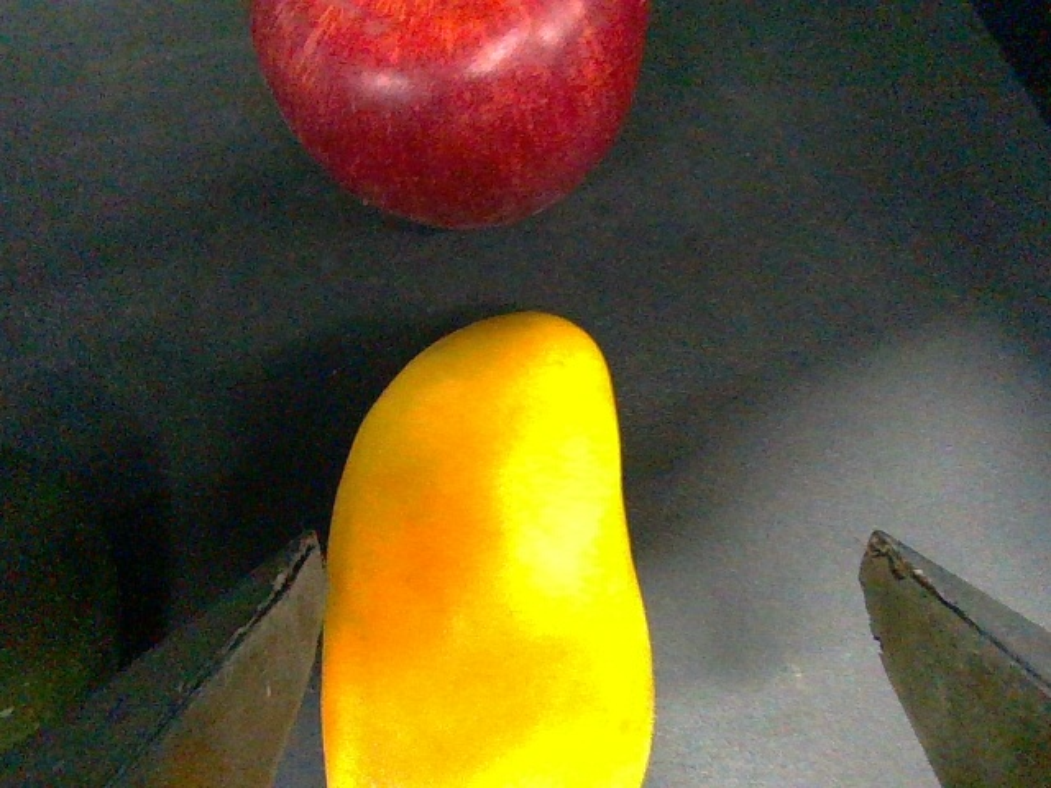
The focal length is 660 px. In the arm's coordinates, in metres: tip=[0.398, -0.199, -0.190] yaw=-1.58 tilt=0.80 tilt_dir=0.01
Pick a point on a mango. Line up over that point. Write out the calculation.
Mango: at (486, 660)
Spot straight below the gripper: (573, 551)
Gap right in the image ≈ -0.014 m
Gap up in the image ≈ -0.017 m
Image right, in the arm's axes = (cos(yaw), sin(yaw)) = (cos(-1.58), sin(-1.58)) = (-0.009, -1.000)
Image up, in the arm's axes = (-sin(yaw), cos(yaw)) = (1.000, -0.009)
Move = gap right * image right + gap up * image up = -0.014 * (-0.009, -1.000) + (-0.017) * (1.000, -0.009) = (-0.017, 0.014) m
Goal = tip + move = (0.398, -0.199) + (-0.017, 0.014) = (0.381, -0.185) m
Distance to move = sqrt((-0.017)^2 + 0.014^2) = 0.022 m
Lined up to begin with (within 0.02 m)? 0.022 >= 0.02, so no
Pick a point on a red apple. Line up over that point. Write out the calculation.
Red apple: at (462, 114)
Spot straight below the gripper: (573, 551)
Gap right in the image ≈ -0.021 m
Gap up in the image ≈ 0.079 m
Image right, in the arm's axes = (cos(yaw), sin(yaw)) = (cos(-1.58), sin(-1.58)) = (-0.009, -1.000)
Image up, in the arm's axes = (-sin(yaw), cos(yaw)) = (1.000, -0.009)
Move = gap right * image right + gap up * image up = -0.021 * (-0.009, -1.000) + 0.079 * (1.000, -0.009) = (0.079, 0.020) m
Goal = tip + move = (0.398, -0.199) + (0.079, 0.020) = (0.477, -0.179) m
Distance to move = sqrt(0.079^2 + 0.020^2) = 0.081 m
Lined up to begin with (within 0.02 m)? 0.081 >= 0.02, so no
